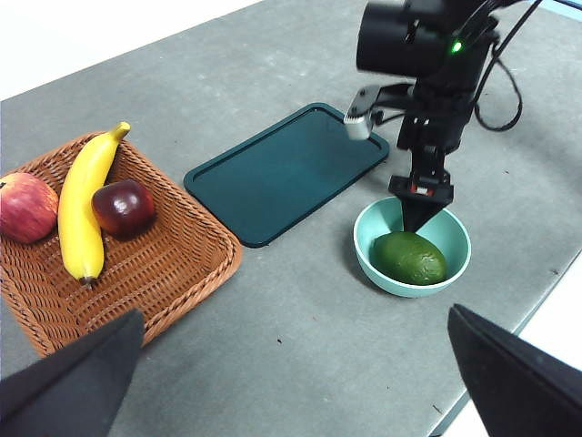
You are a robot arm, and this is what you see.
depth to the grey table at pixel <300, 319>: 432 mm
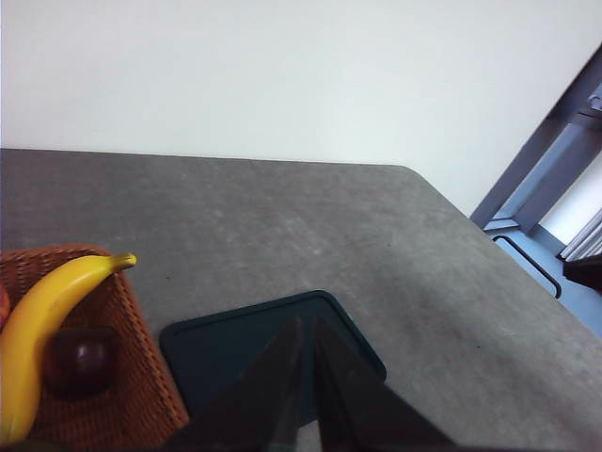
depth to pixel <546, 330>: 809 mm
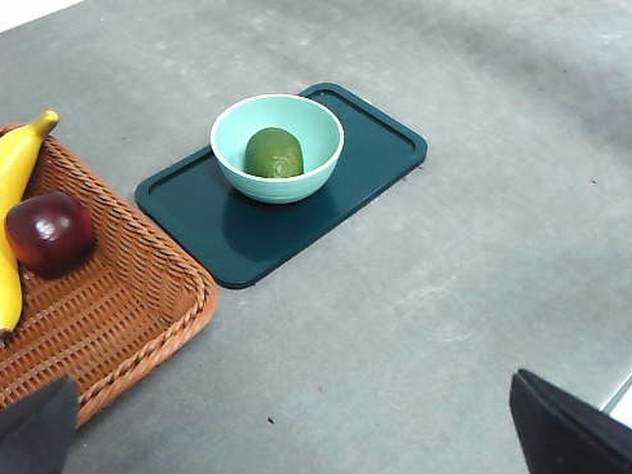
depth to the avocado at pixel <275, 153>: 515 mm
